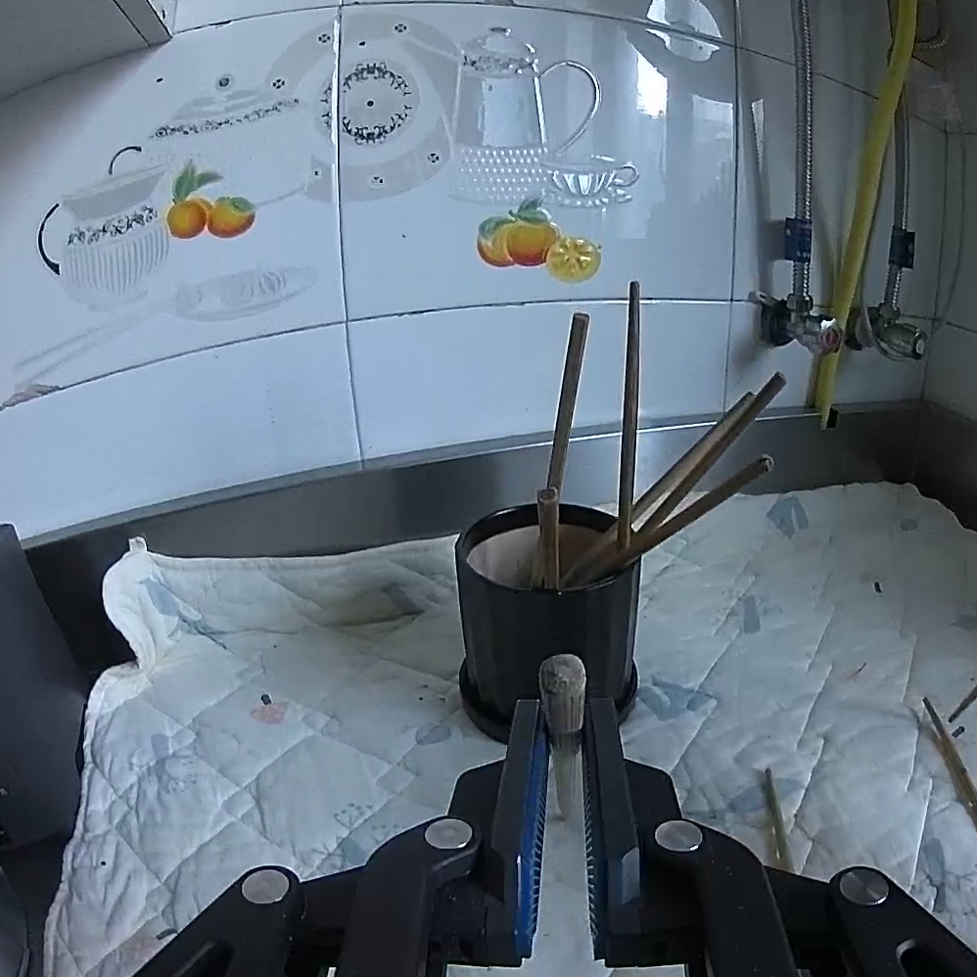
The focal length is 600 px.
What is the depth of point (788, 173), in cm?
45.4
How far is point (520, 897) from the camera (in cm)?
6.8
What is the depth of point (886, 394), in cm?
62.9
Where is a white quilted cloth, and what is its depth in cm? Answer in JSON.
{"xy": [283, 720], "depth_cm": 35.1}
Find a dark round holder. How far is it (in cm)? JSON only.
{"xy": [517, 628], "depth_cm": 30.9}
